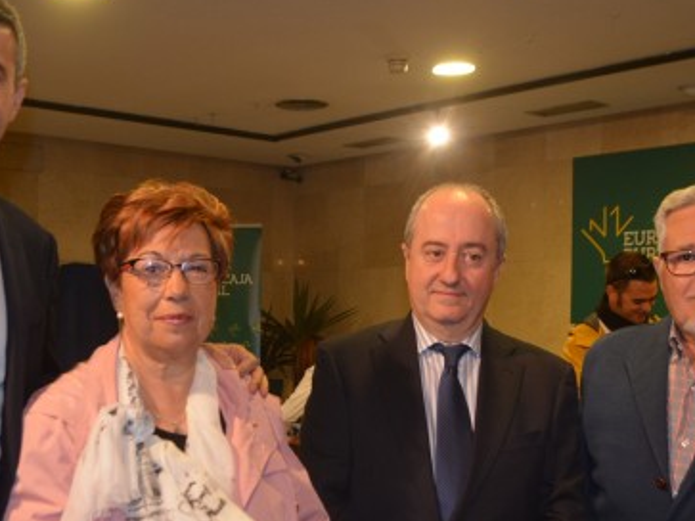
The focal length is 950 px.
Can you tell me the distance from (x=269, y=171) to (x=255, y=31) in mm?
5217

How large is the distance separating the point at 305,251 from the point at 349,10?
5.81 meters

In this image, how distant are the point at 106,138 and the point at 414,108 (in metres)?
3.05

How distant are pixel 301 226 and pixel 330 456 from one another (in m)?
8.66

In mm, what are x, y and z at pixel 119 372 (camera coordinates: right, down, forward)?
(-412, 202, 1678)

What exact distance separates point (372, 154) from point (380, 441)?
7.85 meters

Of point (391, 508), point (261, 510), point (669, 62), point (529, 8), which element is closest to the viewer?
point (261, 510)

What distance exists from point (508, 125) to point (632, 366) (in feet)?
20.5

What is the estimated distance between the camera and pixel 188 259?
1731mm

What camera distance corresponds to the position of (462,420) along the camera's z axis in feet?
7.10

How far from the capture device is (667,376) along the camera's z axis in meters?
2.18

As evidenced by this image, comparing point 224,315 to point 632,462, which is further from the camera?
point 224,315

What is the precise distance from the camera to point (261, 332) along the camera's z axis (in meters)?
9.67

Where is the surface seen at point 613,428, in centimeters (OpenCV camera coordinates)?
(60, 38, 219)

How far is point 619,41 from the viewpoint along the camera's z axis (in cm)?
575

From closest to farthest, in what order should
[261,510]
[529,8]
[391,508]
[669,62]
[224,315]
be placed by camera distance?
[261,510]
[391,508]
[529,8]
[669,62]
[224,315]

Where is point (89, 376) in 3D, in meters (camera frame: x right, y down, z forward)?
(-0.46, 0.21, 1.66)

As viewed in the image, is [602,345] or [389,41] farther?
[389,41]

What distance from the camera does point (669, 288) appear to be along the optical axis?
219 cm

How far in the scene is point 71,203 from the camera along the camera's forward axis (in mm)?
8944

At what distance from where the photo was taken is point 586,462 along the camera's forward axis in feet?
7.32

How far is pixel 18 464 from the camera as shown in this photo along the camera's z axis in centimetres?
158

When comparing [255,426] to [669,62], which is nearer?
[255,426]
